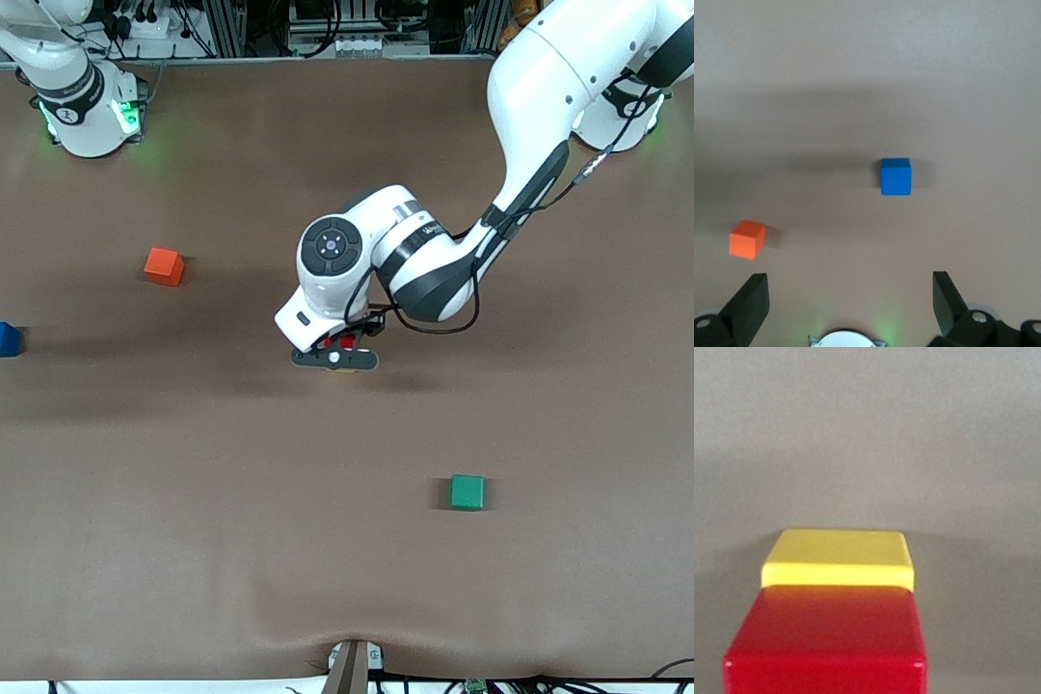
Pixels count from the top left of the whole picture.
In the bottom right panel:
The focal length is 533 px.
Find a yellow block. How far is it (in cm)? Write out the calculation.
Position in the image: (838, 557)
Opposite edges: (768, 557), (911, 560)
Size in the image = sqrt((911 - 768)^2 + (560 - 557)^2) = 143 px
Real size ≈ 5.0 cm
Distance from the camera = focal length * real size / size in the image = 533 * 5.0 / 143 = 18.6 cm
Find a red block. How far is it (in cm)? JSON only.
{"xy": [823, 682], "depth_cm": 13.0}
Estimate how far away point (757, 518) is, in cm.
22.3
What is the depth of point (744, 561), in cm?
22.8
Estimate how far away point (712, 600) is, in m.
0.232
